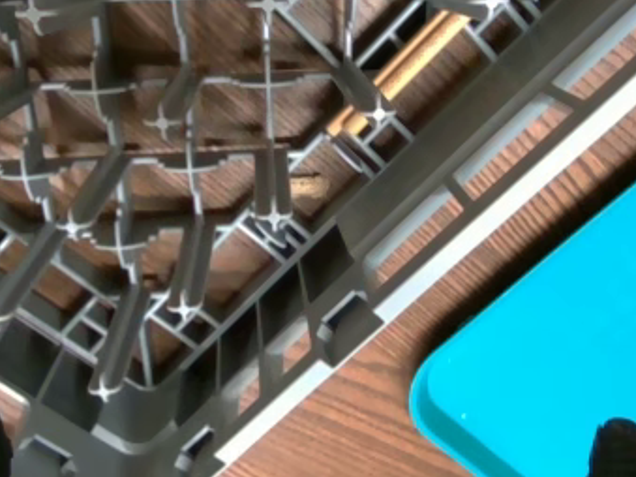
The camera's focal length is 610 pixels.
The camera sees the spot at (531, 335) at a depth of 14.7 inches.
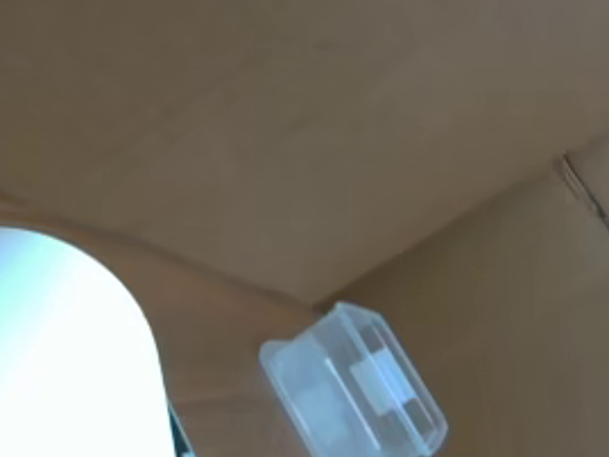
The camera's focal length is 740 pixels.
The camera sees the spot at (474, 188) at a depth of 44.7 inches.
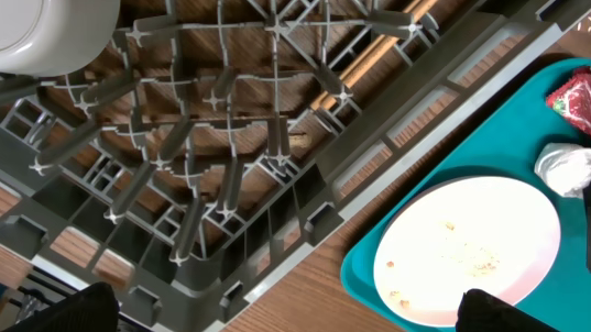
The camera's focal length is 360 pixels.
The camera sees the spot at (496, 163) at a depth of 13.3 inches.
